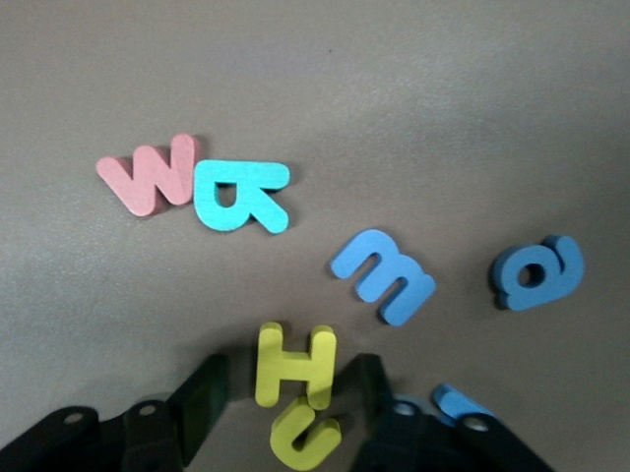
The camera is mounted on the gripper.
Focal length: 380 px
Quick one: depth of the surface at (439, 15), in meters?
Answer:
The camera is 0.141m from the surface at (439, 15).
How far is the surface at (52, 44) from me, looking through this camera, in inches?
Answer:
5.3in.
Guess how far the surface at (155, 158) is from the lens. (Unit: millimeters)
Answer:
Maybe 134mm.
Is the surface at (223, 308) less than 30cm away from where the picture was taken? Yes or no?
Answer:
Yes.
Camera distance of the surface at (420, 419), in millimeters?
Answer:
Approximately 110mm.
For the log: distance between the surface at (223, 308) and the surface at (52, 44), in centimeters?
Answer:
Just about 11.3cm.
